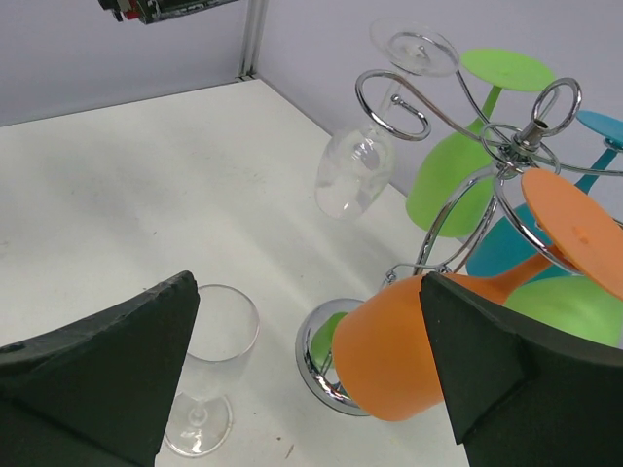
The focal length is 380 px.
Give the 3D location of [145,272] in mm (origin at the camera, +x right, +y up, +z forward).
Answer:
(-208, -46, 470)

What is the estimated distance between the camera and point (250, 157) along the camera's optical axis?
0.676 metres

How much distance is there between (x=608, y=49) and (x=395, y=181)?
0.376 metres

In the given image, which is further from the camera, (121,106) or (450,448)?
(121,106)

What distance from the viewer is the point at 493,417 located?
0.091m

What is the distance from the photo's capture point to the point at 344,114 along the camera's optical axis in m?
0.782

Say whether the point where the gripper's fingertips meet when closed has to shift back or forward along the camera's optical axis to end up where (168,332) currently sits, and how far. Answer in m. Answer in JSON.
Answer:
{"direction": "back", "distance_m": 0.031}

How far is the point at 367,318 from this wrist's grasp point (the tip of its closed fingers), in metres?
0.108

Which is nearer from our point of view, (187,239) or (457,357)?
(457,357)

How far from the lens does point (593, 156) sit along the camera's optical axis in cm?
52.4

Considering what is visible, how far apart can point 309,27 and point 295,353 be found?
636mm

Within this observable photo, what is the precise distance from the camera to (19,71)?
0.606 m

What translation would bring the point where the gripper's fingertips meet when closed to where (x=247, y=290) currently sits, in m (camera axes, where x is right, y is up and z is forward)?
(-0.083, -0.053, 0.345)

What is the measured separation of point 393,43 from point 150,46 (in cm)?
62.8

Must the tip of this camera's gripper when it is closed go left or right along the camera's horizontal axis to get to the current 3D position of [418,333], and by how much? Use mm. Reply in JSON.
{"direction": "right", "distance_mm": 60}

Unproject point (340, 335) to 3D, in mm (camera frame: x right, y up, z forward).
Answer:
(19, -69, 266)

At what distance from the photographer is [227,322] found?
0.772ft

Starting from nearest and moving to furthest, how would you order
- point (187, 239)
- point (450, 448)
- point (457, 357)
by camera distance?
point (457, 357) → point (450, 448) → point (187, 239)

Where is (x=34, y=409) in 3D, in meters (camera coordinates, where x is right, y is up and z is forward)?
(-0.046, -0.029, 0.062)

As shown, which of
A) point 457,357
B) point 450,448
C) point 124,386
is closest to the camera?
point 124,386

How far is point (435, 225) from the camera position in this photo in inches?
13.55

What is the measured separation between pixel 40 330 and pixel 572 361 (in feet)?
1.548

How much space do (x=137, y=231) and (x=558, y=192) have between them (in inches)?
18.99

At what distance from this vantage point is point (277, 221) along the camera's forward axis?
59.2 centimetres

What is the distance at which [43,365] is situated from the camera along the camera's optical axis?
6.4 centimetres

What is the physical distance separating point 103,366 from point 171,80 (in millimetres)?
858

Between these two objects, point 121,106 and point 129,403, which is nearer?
point 129,403
